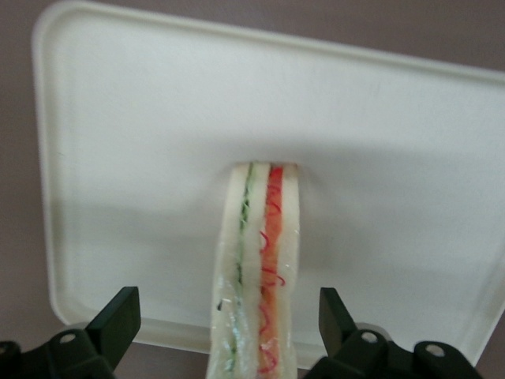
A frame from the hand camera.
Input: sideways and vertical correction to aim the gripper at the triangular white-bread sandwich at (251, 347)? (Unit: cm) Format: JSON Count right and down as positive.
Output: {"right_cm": 1.0, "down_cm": 3.3}
